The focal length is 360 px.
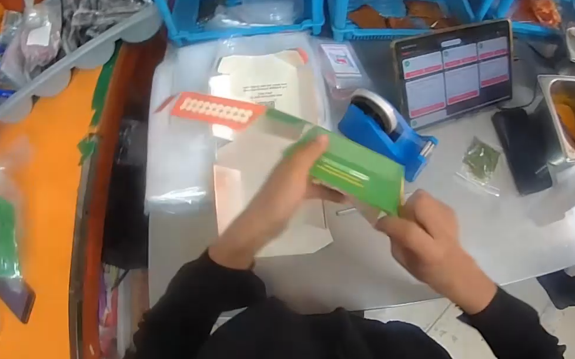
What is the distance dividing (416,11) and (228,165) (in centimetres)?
51.2

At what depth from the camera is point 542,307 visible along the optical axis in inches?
44.92

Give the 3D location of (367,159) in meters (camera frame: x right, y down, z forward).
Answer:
(0.068, -0.016, 0.303)

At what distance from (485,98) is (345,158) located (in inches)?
17.11

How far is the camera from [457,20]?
65.9 cm

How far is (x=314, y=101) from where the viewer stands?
1.856ft

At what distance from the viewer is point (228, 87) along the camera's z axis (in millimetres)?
559

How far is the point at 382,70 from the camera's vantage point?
61.2cm

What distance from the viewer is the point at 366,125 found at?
0.540 meters

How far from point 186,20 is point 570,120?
32.53 inches

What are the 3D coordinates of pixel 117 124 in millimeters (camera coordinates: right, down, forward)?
(-372, -112, 719)

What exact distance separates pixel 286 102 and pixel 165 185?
232 mm

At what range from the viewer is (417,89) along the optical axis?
55.7 cm

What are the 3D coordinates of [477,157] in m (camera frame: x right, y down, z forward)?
(0.331, -0.035, 0.573)

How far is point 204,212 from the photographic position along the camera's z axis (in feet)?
1.766

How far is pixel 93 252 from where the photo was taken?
2.013 feet
